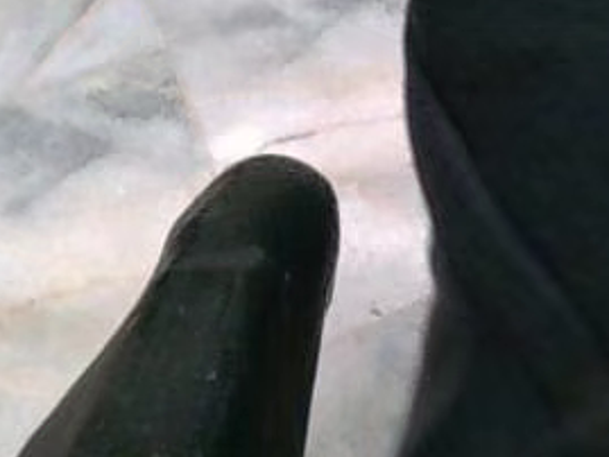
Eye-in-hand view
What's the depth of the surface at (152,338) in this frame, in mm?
69 millimeters
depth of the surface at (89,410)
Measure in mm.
65 millimeters
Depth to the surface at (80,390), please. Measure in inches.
2.7 inches
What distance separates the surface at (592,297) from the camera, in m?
0.098 meters
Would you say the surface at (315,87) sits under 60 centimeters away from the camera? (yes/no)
no
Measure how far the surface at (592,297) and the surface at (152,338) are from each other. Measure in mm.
52 millimeters
